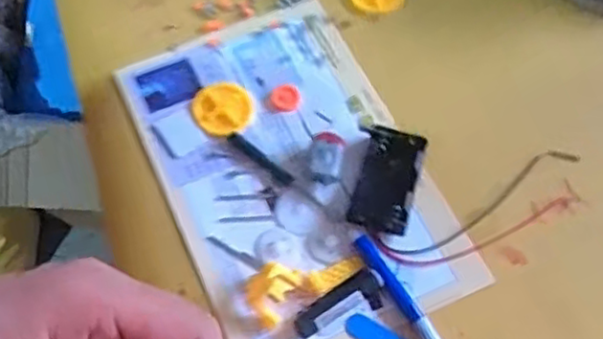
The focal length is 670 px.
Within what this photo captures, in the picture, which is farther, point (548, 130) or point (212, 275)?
point (548, 130)

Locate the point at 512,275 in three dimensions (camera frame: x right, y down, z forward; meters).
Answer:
(0.108, 0.055, 0.363)

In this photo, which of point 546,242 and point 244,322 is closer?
point 244,322

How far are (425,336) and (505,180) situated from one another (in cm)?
10.3

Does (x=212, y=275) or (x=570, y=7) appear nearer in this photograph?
(x=212, y=275)

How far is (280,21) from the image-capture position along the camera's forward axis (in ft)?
1.40

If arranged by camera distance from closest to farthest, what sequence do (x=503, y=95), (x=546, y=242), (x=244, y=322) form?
(x=244, y=322)
(x=546, y=242)
(x=503, y=95)

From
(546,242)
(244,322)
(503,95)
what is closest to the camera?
(244,322)

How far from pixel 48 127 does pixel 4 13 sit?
214mm

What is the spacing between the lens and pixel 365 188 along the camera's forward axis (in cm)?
37.2

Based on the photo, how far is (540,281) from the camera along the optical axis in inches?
14.30

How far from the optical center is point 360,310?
0.35 meters

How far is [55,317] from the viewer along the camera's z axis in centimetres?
21.8

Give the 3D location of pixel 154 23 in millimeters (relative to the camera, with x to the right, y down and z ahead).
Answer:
(-94, -94, 420)

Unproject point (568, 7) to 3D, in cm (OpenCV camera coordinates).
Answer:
(16.1, -9.9, 43.3)

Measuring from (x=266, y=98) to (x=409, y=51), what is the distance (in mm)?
95

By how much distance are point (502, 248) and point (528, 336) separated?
4.6 centimetres

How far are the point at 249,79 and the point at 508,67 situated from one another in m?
0.16

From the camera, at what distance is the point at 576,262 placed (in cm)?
36.9

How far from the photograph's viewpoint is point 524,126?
401 mm

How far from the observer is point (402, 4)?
0.44m

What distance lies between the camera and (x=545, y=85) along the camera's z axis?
1.355 ft
